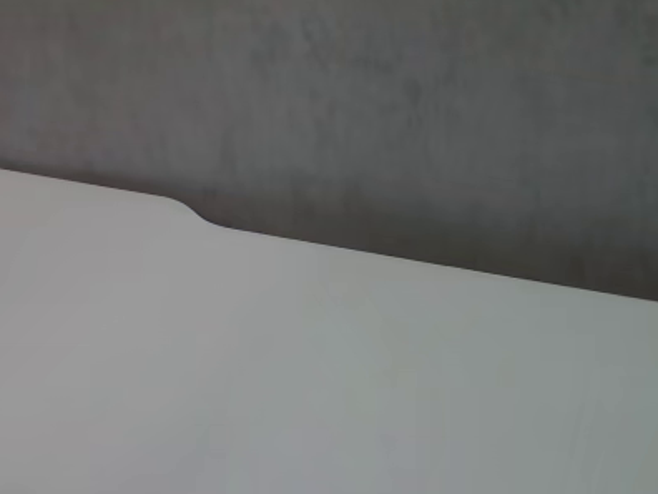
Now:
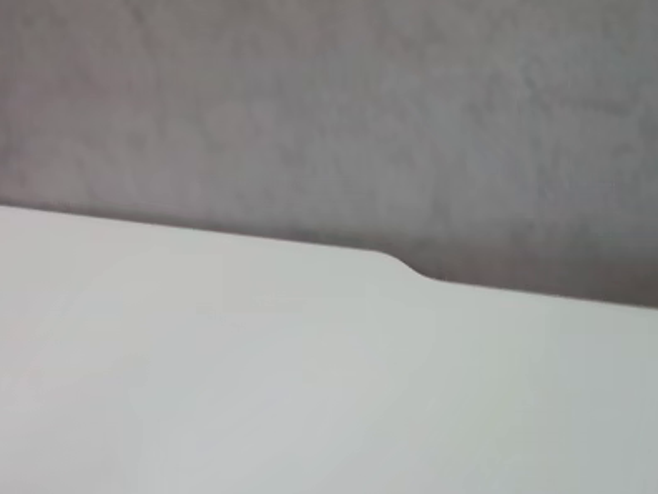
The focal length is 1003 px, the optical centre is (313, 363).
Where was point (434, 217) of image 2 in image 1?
[222, 166]
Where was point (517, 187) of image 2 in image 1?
[297, 139]
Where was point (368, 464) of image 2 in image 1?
[126, 388]
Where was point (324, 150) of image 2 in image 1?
[116, 92]
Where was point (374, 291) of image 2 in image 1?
[158, 234]
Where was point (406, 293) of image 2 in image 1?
[189, 237]
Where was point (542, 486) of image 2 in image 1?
[286, 409]
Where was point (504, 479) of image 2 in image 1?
[253, 403]
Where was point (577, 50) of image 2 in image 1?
[348, 7]
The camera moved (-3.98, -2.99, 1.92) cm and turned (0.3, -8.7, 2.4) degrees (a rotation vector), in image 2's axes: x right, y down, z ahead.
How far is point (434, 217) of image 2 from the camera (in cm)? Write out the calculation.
Same point in image 1: (222, 166)
Lens distortion: small
Without the rotation = (222, 166) rotated by (-0.3, 8.7, -2.4) degrees = (367, 173)
Shift in x = 367 − 434 = -67 px
Pixels from centre = 367 − 313 = 54 px
Depth = (focal length × move right − pixels from centre × move ahead) ÷ shift = (1003 × (-3.98) − 54 × 1.92) ÷ (-67) = (-3991.94 − 103.68) ÷ (-67) = -4095.62 ÷ (-67) = 61.1 cm
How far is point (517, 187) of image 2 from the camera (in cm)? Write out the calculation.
Same point in image 1: (297, 139)
Lens distortion: small
Without the rotation = (297, 139) rotated by (-0.3, 8.7, -2.4) degrees = (441, 140)
Shift in x = 441 − 517 = -76 px
Pixels from centre = 441 − 313 = 128 px
Depth = (focal length × move right − pixels from centre × move ahead) ÷ shift = (1003 × (-3.98) − 128 × 1.92) ÷ (-76) = (-3991.94 − 245.76) ÷ (-76) = -4237.7 ÷ (-76) = 55.8 cm
